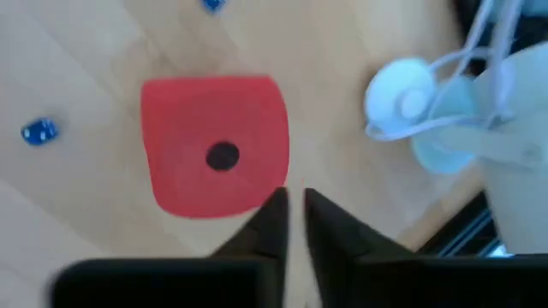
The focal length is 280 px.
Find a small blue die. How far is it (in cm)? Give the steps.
Position in the image: (38, 132)
Opposite edges: (34, 121), (45, 142)
Size in the image = √((45 − 34)² + (142 − 121)²) = 24 px
Actual size ≈ 1.5 cm
Depth = focal length × actual size ÷ size in the image = 280 × 1.5 ÷ 24 = 17.5 cm
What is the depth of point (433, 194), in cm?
33.1
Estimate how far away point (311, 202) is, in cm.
9.2
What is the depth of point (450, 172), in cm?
32.9
